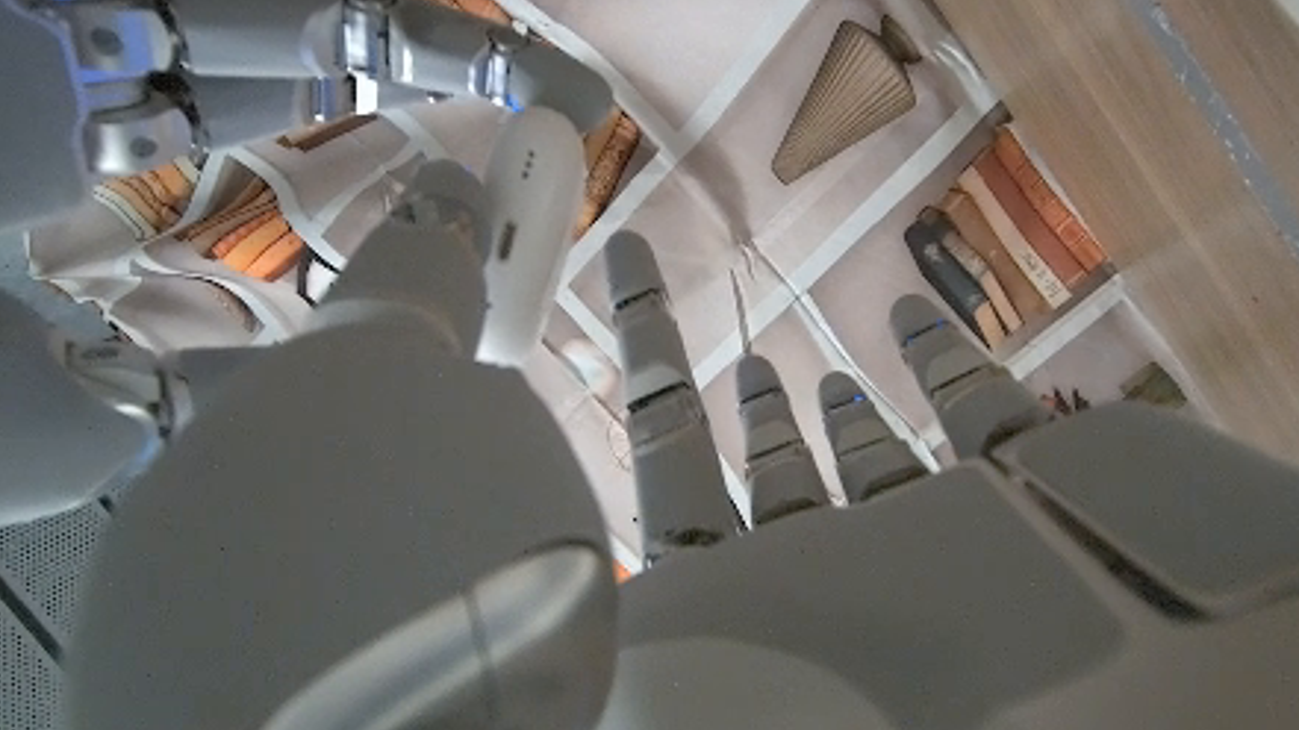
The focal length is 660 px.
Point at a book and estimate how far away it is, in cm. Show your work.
Location: (1011, 154)
Opposite edges: (996, 136), (1097, 266)
Size in the image = √((1097 - 996)² + (266 - 136)²) = 165 px
Physical size ≈ 12.0 cm
Distance = focal length · physical size / size in the image = 660 · 12.0 / 165 = 48.0 cm
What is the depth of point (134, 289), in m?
0.759
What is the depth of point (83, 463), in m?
0.113
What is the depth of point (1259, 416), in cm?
40.7
